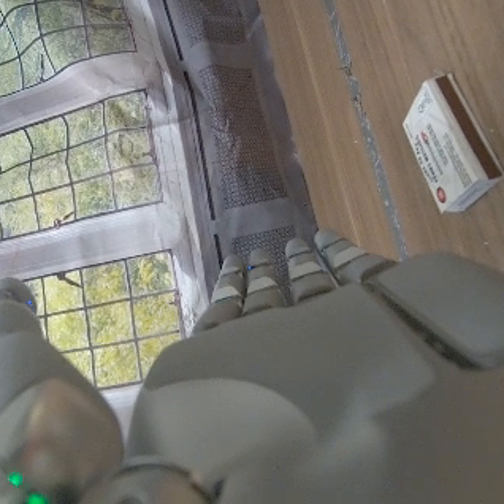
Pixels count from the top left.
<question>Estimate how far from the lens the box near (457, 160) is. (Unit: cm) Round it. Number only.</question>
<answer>16</answer>
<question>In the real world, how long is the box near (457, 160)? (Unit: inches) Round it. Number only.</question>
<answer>2</answer>
